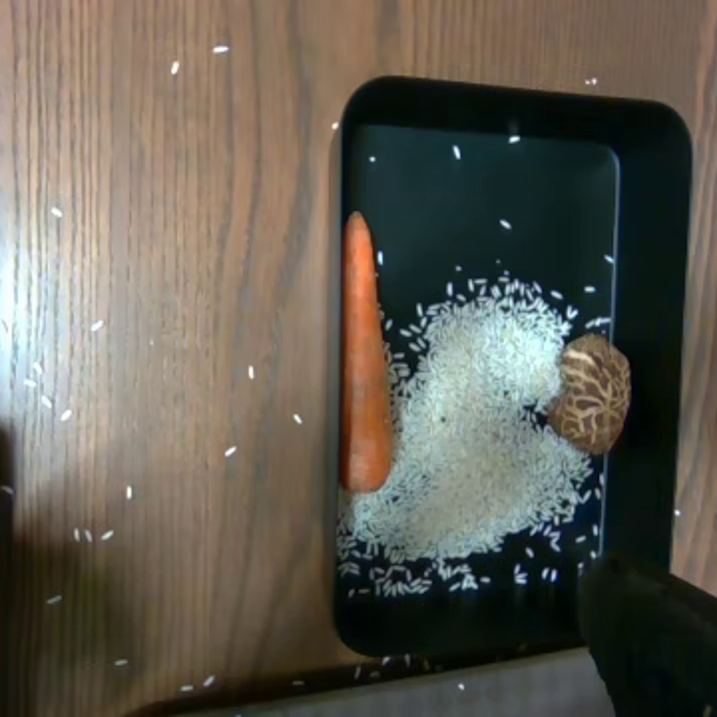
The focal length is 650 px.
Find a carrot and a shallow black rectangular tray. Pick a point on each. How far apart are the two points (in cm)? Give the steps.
Carrot: pixel (367, 415), depth ≈ 30.9 cm
Shallow black rectangular tray: pixel (584, 182), depth ≈ 35.1 cm
Gap across the image ≈ 17.5 cm
Depth gap = 35.1 - 30.9 = 4.2 cm
Straight-line distance = √(gap across the image² + depth gap²) = √(17.5² + 4.2²) = 18.0 cm
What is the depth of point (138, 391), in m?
0.314
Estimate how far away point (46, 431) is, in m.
0.306
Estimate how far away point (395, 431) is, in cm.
33.8
